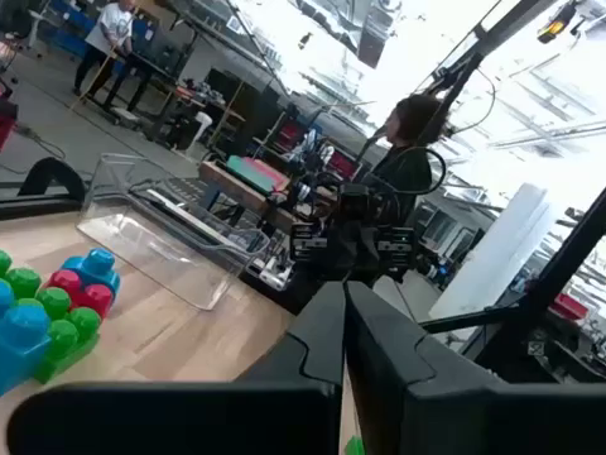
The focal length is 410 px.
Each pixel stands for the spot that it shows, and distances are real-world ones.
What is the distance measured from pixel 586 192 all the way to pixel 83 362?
499.9 centimetres

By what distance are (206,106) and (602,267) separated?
477.6 cm

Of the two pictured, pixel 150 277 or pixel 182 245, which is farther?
pixel 182 245

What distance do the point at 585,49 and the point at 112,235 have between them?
364.9 centimetres

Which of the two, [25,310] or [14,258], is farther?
[14,258]

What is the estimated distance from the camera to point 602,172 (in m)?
4.11

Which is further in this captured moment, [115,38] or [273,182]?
[115,38]

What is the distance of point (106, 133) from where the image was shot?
15.790ft

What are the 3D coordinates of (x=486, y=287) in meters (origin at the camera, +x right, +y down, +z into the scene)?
(1.790, 0.585, 3.939)

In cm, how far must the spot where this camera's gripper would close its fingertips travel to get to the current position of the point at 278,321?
59.2

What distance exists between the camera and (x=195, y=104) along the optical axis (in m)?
5.06

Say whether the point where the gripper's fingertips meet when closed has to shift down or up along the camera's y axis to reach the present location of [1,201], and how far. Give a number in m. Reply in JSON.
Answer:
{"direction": "up", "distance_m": 0.051}

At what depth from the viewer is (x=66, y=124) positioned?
170.08 inches

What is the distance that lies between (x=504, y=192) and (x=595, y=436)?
4907mm

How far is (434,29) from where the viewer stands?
4.09m

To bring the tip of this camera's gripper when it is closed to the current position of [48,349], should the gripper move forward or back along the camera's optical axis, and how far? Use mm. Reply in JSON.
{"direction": "forward", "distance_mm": 203}

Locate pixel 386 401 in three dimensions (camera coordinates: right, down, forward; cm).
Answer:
(1.4, 2.9, 6.9)

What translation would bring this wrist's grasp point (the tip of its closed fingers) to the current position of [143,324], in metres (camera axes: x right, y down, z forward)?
(-0.192, 0.089, 0.353)

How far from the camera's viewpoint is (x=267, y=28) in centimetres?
484.7

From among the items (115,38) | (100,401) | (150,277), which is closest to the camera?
(100,401)

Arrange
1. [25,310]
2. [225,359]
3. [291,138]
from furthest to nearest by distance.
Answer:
[291,138] > [225,359] > [25,310]

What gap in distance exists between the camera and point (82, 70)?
501.1 centimetres

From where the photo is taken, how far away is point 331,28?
4645 mm

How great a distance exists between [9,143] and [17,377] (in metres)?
3.57

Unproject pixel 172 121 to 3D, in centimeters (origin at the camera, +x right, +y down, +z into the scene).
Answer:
(-162.0, -130.7, 510.1)

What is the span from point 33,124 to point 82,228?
3.94 metres

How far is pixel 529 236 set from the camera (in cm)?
390.6
